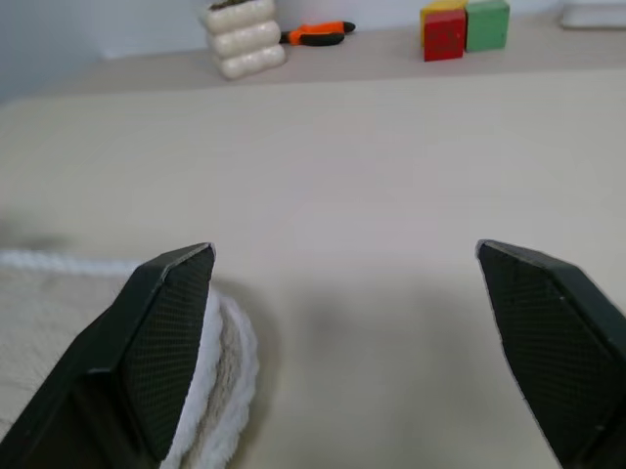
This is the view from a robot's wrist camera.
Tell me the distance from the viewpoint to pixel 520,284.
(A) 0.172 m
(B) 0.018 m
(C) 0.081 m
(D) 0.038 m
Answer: C
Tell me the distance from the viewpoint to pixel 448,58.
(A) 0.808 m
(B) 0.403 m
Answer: B
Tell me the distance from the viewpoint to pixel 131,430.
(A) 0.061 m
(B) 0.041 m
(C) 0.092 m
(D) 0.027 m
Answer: A
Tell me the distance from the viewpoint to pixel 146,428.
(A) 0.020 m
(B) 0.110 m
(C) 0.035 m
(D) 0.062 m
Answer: D
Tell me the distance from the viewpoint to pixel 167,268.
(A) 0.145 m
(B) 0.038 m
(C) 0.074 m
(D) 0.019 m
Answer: C
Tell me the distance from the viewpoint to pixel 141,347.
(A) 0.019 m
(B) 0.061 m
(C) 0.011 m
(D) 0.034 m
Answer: B
